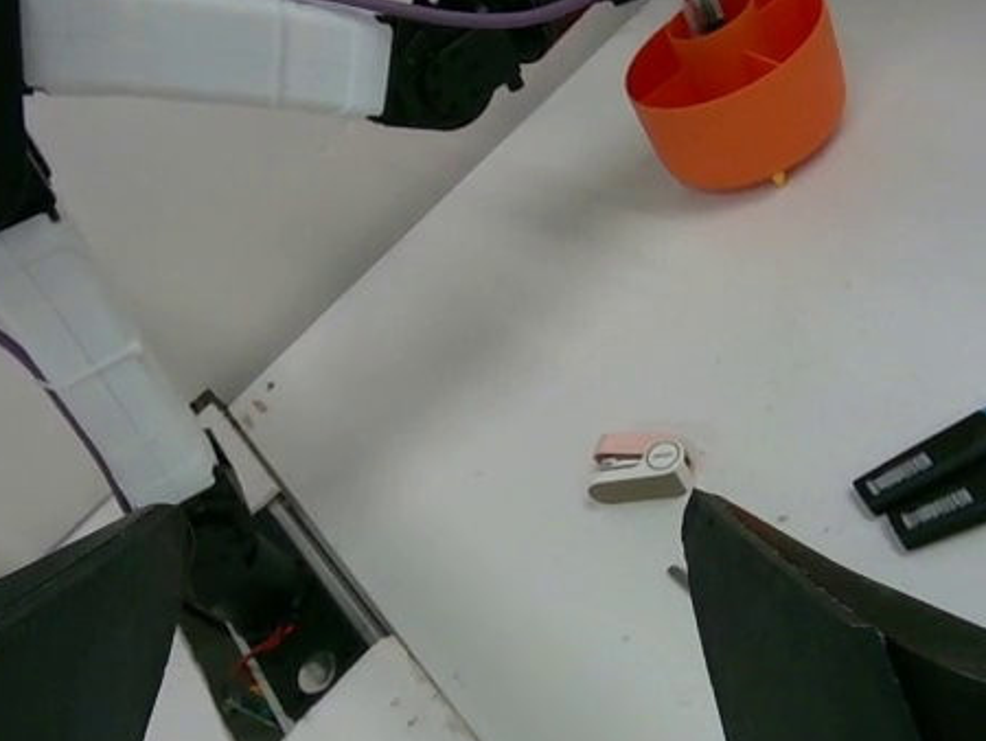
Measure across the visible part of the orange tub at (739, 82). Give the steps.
Real size ~ 14.5 cm
Opposite edges: (634, 110), (842, 65)
Size in the image = sqrt((842 - 634)**2 + (110 - 65)**2) = 213 px
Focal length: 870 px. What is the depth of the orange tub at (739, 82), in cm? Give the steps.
Distance from the camera = focal length * real size / size in the image = 870 * 14.5 / 213 = 59.2 cm
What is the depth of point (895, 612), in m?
0.090
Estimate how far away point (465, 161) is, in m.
0.931
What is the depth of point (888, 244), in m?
0.557
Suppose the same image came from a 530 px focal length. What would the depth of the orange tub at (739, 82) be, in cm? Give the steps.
Distance from the camera = focal length * real size / size in the image = 530 * 14.5 / 213 = 36.1 cm
